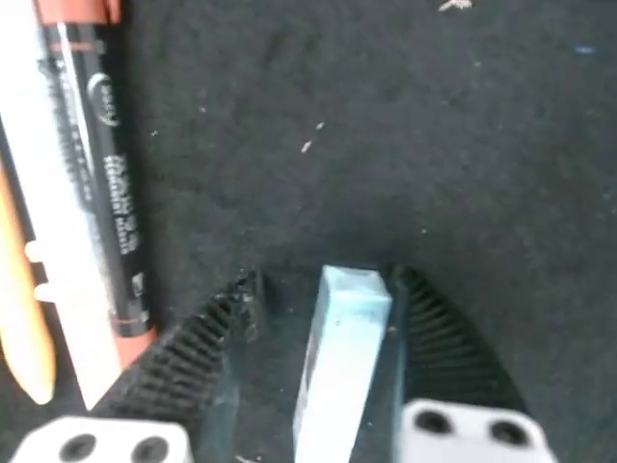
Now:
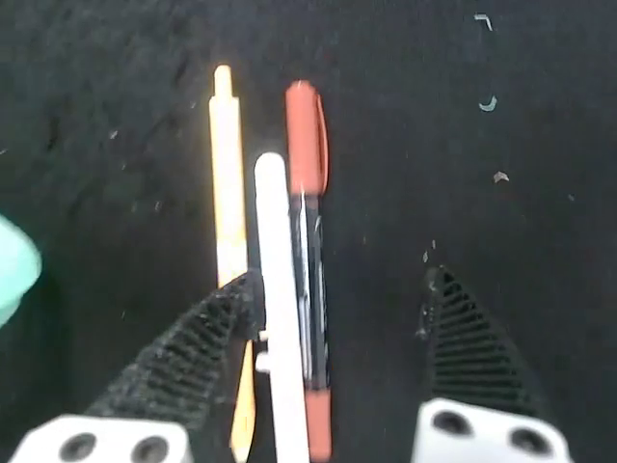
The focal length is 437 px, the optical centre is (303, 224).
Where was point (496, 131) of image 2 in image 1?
out of view
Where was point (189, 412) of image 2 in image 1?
on the gripper
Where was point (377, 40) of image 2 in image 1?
out of view
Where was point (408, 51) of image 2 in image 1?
out of view
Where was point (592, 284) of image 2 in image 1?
[564, 208]
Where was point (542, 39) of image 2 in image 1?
out of view
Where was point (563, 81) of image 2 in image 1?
out of view
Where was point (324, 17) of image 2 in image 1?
out of view
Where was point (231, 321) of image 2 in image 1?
on the gripper
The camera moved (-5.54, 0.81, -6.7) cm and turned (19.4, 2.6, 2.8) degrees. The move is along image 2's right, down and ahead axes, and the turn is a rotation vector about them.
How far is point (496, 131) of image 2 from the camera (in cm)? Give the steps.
In image 1: out of view, so can't triangulate
Depth by eye ≈ 18.2 cm
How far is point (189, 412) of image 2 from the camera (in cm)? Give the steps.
In image 1: it moves with the camera, so can't triangulate
Depth by eye ≈ 8.1 cm
